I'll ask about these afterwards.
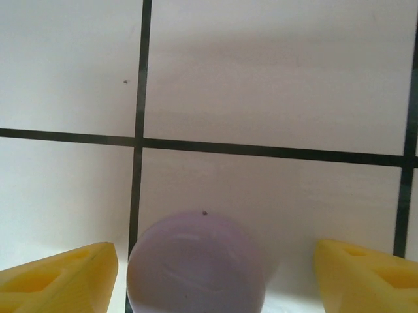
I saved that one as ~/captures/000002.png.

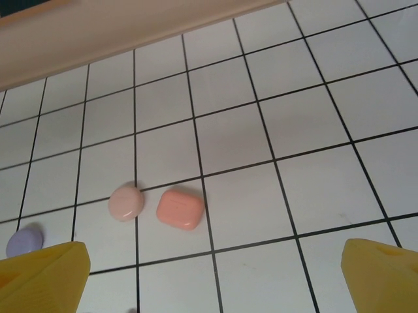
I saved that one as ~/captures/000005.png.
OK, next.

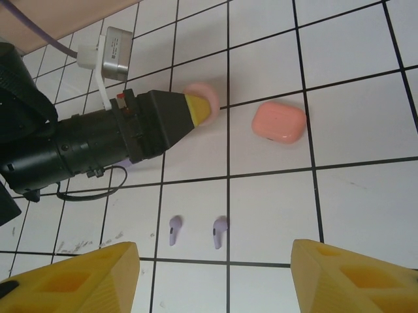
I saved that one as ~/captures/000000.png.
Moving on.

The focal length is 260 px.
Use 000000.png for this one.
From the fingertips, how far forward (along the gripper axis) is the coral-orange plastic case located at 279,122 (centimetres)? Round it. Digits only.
21
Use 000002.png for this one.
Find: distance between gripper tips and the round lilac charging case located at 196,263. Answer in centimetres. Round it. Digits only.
1
